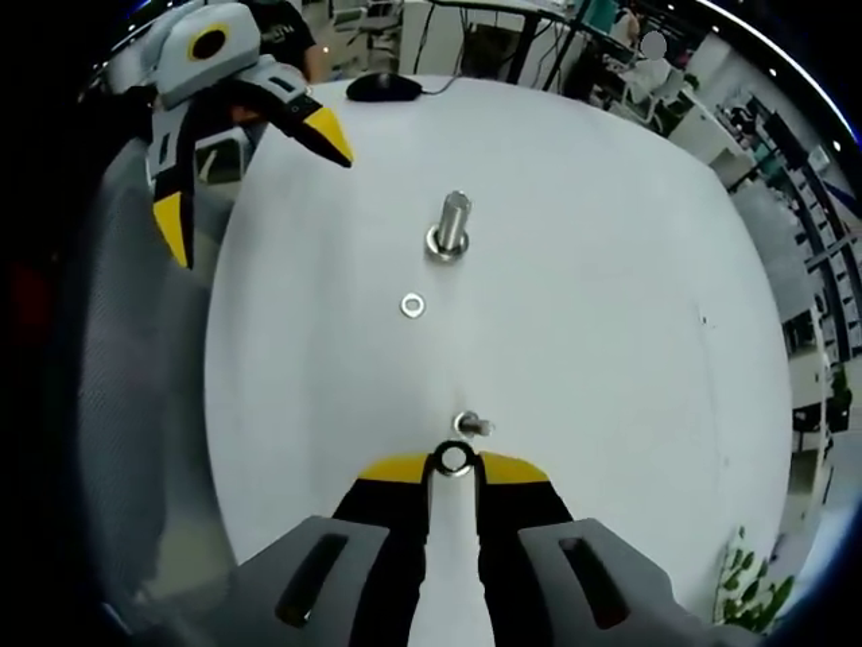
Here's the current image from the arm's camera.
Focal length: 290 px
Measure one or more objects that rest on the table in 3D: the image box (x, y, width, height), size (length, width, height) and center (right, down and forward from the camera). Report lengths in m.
- small metal bolt: [453, 411, 41, 26]; [0.017, 0.013, 0.055]; [0.027, 0.065, 0.179] m
- large metal bolt: [426, 191, 45, 70]; [0.034, 0.028, 0.067]; [0.013, -0.070, 0.214] m

